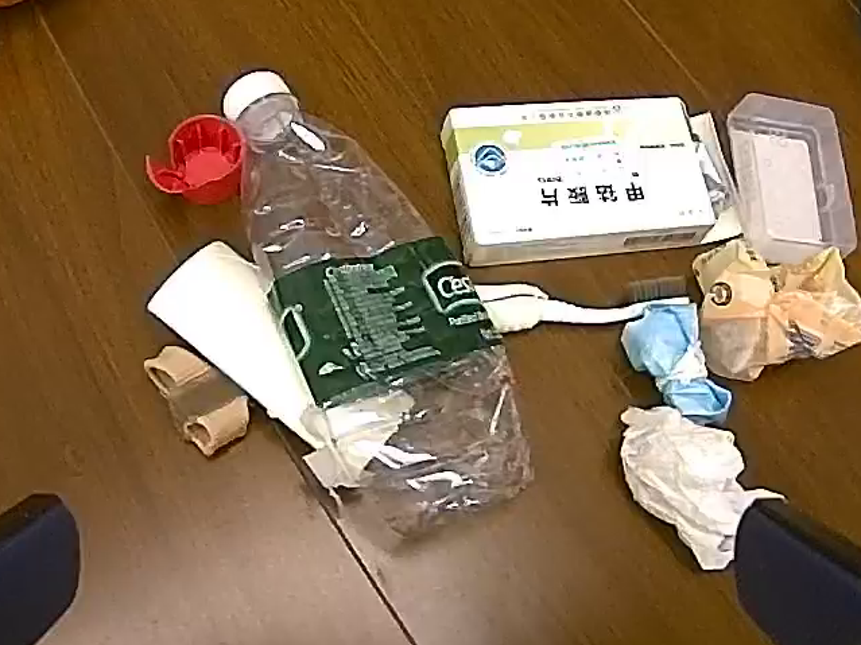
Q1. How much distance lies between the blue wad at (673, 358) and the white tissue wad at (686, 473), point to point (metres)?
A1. That's roughly 0.05 m.

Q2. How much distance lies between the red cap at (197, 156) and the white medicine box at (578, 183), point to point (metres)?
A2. That's roughly 0.18 m.

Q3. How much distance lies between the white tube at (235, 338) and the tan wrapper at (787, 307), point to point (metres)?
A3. That's roughly 0.25 m.

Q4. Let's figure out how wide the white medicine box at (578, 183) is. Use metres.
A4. 0.08 m wide.

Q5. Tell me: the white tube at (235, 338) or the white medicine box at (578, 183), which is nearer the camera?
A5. The white tube is closer.

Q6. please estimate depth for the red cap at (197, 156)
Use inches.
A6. Looks like 18 in.

